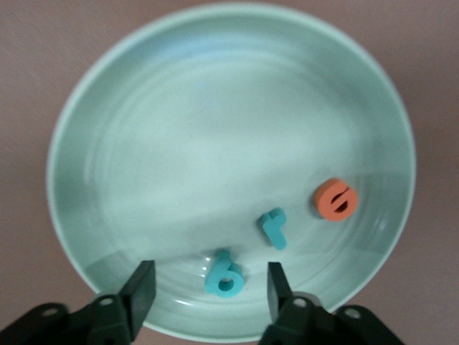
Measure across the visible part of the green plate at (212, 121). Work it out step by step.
Actual size ≈ 19.2 cm
Edges: (59, 237), (401, 104)
Apparent size = √((401 − 59)² + (237 − 104)²) = 367 px
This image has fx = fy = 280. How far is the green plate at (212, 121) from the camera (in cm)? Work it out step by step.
Distance from the camera = focal length × actual size ÷ apparent size = 280 × 19.2 ÷ 367 = 14.6 cm
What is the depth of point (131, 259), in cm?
17.9
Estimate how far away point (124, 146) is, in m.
0.155
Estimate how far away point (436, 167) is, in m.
0.180
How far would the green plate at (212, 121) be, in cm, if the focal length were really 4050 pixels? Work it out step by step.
Distance from the camera = focal length × actual size ÷ apparent size = 4050 × 19.2 ÷ 367 = 211.9 cm
